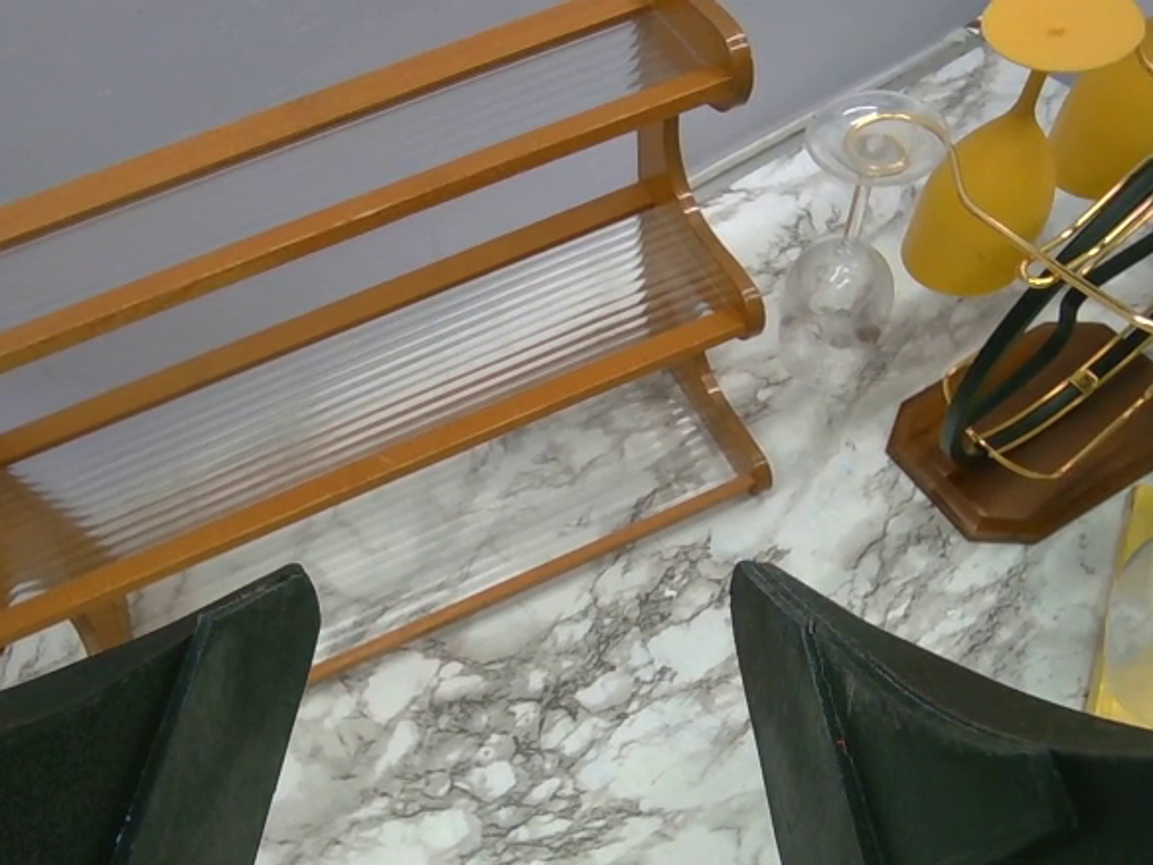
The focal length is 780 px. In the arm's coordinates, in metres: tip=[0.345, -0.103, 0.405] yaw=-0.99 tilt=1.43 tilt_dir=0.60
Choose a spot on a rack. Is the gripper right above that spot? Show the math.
Rack: at (64, 512)
Going straight down, the gripper lands at: (614, 844)
Error right in the image ≈ -0.322 m
Error up in the image ≈ 0.172 m
Image right, in the arm's axes = (cos(yaw), sin(yaw)) = (cos(-0.99), sin(-0.99)) = (0.549, -0.836)
Image up, in the arm's axes = (-sin(yaw), cos(yaw)) = (0.836, 0.549)
Move = error right × image right + error up × image up = -0.322 × (0.549, -0.836) + 0.172 × (0.836, 0.549) = (-0.033, 0.364) m
Target = tip + move = (0.345, -0.103) + (-0.033, 0.364) = (0.312, 0.261) m
Distance to move = √((-0.033)² + 0.364²) = 0.365 m
Lined up (within 0.02 m)? 0.365 ≥ 0.02, so no
